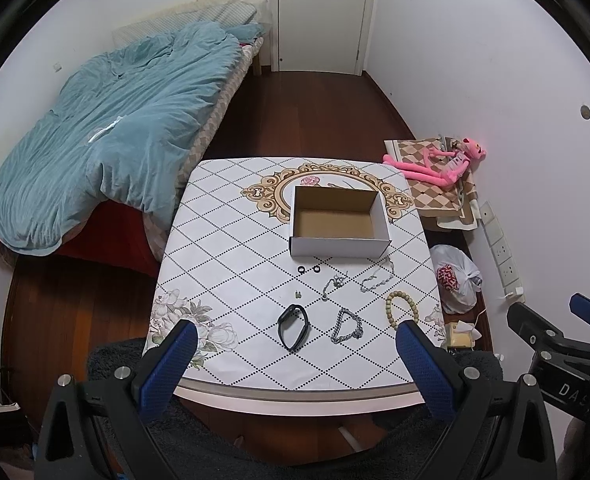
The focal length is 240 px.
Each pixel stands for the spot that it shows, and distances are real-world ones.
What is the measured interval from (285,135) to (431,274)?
124.2cm

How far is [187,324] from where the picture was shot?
0.100 m

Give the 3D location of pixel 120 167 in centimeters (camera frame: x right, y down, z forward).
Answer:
(-38.1, -16.4, 41.1)

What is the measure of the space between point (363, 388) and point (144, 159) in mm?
633

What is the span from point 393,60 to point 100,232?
2114mm

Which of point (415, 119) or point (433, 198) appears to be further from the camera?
point (415, 119)

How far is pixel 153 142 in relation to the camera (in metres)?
0.455

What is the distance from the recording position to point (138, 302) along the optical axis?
0.838m

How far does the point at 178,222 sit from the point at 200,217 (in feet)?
0.170

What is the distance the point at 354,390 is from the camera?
0.336m

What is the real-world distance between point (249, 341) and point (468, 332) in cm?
81.7

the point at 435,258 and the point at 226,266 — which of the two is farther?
the point at 435,258

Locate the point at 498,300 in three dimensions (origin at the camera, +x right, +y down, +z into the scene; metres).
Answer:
(0.809, 0.230, 0.684)

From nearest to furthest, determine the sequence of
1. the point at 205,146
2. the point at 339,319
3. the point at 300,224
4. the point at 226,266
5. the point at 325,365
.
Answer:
the point at 325,365
the point at 339,319
the point at 226,266
the point at 300,224
the point at 205,146

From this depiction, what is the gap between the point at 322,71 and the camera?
2071 millimetres

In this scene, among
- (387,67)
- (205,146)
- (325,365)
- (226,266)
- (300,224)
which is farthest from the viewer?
(387,67)

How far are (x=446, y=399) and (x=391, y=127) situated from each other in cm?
185.2

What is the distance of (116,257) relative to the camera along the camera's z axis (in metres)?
0.633

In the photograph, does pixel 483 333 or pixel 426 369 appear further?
pixel 483 333

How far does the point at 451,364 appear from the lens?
2.72 inches

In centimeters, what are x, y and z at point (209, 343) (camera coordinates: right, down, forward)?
(-14.8, 17.8, 37.2)

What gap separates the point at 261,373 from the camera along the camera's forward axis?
351mm

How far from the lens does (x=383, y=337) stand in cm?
38.4
